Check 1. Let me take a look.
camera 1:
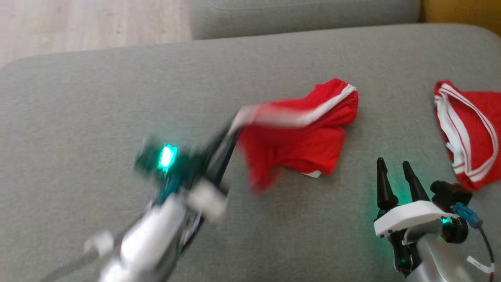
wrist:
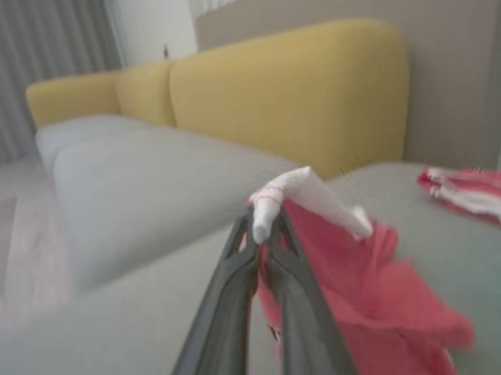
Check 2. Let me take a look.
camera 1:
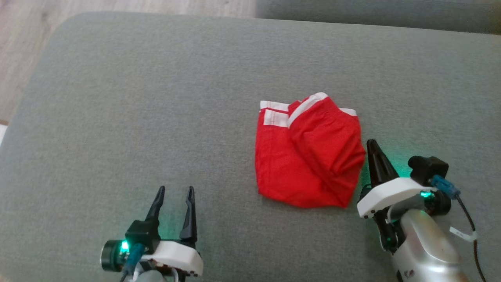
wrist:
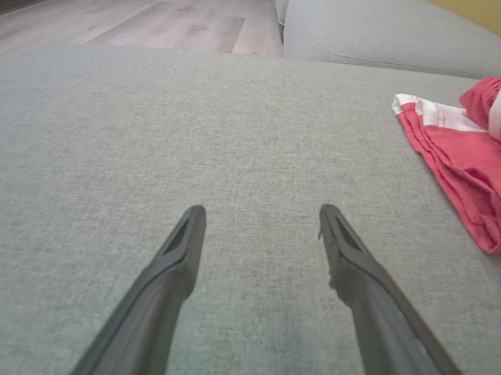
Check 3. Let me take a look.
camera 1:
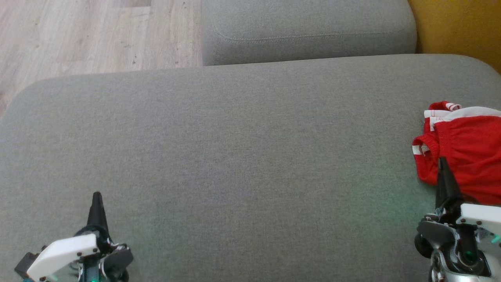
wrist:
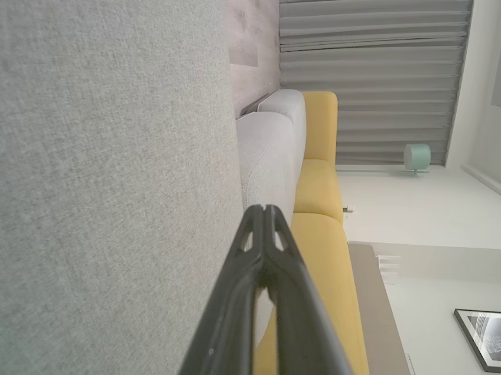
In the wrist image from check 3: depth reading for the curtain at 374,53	318.0 centimetres.
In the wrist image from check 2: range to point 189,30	174.8 centimetres.
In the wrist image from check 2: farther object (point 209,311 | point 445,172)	Point 445,172.
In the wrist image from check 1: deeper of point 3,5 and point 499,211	Point 3,5.
